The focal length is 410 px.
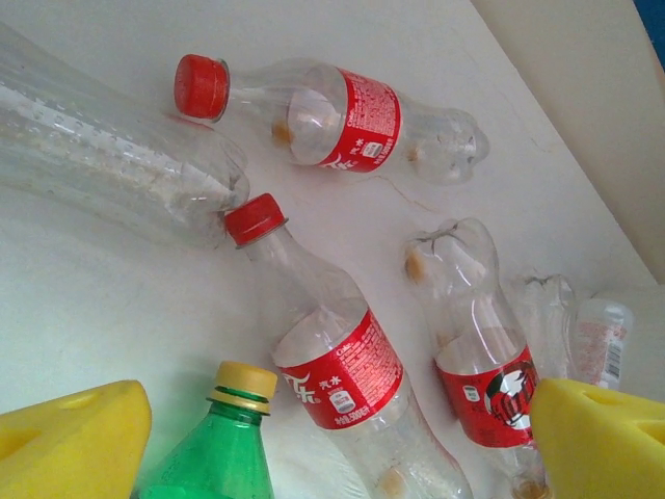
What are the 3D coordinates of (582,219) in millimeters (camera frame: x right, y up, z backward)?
(356, 41, -578)

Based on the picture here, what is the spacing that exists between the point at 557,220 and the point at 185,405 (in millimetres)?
498

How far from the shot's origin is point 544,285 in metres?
0.397

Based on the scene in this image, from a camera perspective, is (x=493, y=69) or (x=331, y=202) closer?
(x=331, y=202)

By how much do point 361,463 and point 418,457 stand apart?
0.037 m

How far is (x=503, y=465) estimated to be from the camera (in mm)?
324

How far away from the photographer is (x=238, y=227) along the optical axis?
0.203 metres

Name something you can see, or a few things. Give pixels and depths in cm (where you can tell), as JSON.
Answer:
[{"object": "red-labelled bottle", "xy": [338, 364], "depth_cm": 20.7}, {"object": "green bottle", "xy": [219, 457], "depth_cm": 17.6}, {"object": "large clear bottle", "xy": [105, 155]}]

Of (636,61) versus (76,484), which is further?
(636,61)

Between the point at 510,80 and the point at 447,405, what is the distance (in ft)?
1.299

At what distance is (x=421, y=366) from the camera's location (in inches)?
12.95

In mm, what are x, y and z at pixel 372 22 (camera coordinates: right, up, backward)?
(34, 197, -354)

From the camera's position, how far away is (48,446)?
0.065 metres

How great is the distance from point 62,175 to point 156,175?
0.034 meters

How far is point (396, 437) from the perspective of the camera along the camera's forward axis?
8.94 inches

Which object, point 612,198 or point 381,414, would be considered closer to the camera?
point 381,414

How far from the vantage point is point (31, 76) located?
0.145 m

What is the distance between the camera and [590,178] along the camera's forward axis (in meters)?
0.628
